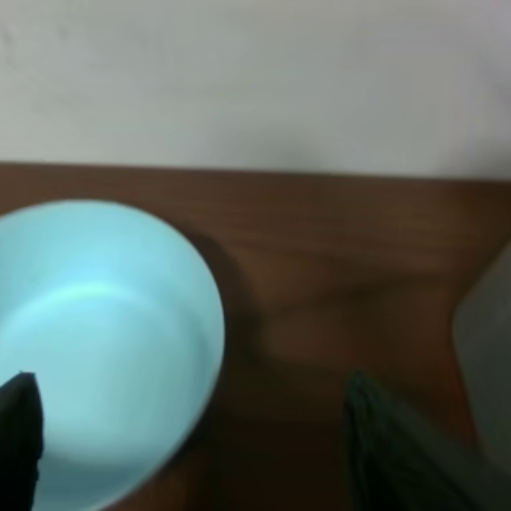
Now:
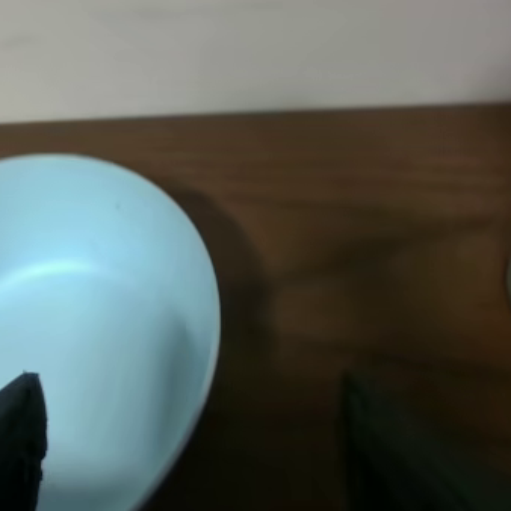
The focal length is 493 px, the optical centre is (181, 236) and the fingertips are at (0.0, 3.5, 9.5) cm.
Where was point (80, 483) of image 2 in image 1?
[107, 460]
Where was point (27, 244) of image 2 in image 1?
[70, 269]
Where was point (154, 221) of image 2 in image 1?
[175, 260]
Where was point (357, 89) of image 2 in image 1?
[344, 159]
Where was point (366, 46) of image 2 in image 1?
[352, 126]
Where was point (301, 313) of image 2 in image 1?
[287, 341]
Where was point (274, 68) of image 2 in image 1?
[275, 137]
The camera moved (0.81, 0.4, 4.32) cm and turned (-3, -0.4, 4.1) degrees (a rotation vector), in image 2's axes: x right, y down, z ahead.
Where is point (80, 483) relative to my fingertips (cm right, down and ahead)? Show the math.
Same point in image 1: (107, 460)
Lens distortion: small
Without the rotation = (107, 460) rotated by (3, 0.4, -4.1) degrees = (127, 434)
Disparity in y = 434 − 483 = -49 px
Pixels from centre = 434 − 236 = 198 px
Depth = (focal length × move down − pixels from centre × move ahead) ÷ disparity = (493 × 0.4 − 198 × 4.32) ÷ (-49) = (197.2 − 855.36) ÷ (-49) = -658.16 ÷ (-49) = 13.4 cm
Right of the camera = (x − centre x) × depth ÷ focal length = (80 − 181) × 13.4 ÷ 493 = -2.7 cm
Down from the camera = (y − centre y) × depth ÷ focal length = (483 − 236) × 13.4 ÷ 493 = 6.7 cm
From the fingertips = (right, down, depth) − fingertips = (-2.7, 6.7, 13.4) − (0.0, 3.5, 9.5) = (-2.7, 3.2, 3.9) cm
Between the fingers? no
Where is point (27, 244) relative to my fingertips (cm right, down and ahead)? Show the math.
Same point in image 1: (70, 269)
Lens distortion: small
Without the rotation = (70, 269) rotated by (3, 0.4, -4.1) degrees = (76, 251)
Disparity in x = 76 − 27 = 49 px
Pixels from centre = 76 − 181 = -105 px
Depth = (focal length × move right − pixels from centre × move ahead) ÷ disparity = (493 × 0.81 − (-105) × 4.32) ÷ 49 = (399.33 − (-453.6)) ÷ 49 = 852.93 ÷ 49 = 17.4 cm
Right of the camera = (x − centre x) × depth ÷ focal length = (27 − 181) × 17.4 ÷ 493 = -5.4 cm
Down from the camera = (y − centre y) × depth ÷ focal length = (244 − 236) × 17.4 ÷ 493 = 0.3 cm
From the fingertips = (right, down, depth) − fingertips = (-5.4, 0.3, 17.4) − (0.0, 3.5, 9.5) = (-5.4, -3.2, 7.9) cm
Between the fingers? no
